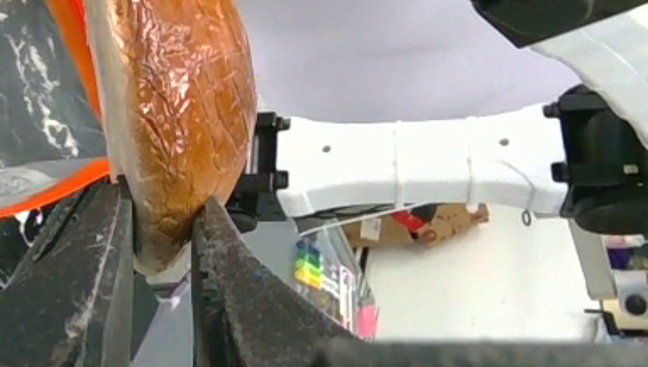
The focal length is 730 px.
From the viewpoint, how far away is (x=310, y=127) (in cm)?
55.1

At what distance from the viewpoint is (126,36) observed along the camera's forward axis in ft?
0.38

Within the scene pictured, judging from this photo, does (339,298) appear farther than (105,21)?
Yes

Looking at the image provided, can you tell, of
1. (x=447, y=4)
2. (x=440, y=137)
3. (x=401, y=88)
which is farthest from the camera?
(x=401, y=88)

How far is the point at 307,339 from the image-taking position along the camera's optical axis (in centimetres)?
7.8

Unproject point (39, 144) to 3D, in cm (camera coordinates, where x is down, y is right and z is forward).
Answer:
(-2.8, -21.1, 52.0)

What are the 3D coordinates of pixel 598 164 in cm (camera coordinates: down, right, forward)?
(-1.4, 17.2, 51.5)

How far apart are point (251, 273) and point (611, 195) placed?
0.45 metres

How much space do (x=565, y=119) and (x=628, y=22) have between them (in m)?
0.18

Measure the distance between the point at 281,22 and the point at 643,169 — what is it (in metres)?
0.43

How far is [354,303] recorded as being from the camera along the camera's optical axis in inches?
41.74

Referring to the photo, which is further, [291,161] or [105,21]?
[291,161]

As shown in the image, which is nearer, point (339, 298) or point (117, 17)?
point (117, 17)

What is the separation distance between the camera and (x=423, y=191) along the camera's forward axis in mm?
537

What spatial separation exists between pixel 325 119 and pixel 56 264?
0.81 m

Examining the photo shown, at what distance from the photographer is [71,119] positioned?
55.7 cm

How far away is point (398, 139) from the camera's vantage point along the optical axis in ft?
1.77

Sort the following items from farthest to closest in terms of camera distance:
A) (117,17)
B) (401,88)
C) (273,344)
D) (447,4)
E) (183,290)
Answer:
(401,88), (447,4), (183,290), (117,17), (273,344)

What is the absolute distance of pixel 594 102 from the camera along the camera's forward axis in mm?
520

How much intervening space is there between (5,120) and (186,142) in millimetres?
417

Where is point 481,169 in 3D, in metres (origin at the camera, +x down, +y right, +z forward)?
(-0.011, 0.102, 0.525)

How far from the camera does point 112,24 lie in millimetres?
116

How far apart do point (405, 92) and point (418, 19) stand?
3.83 inches
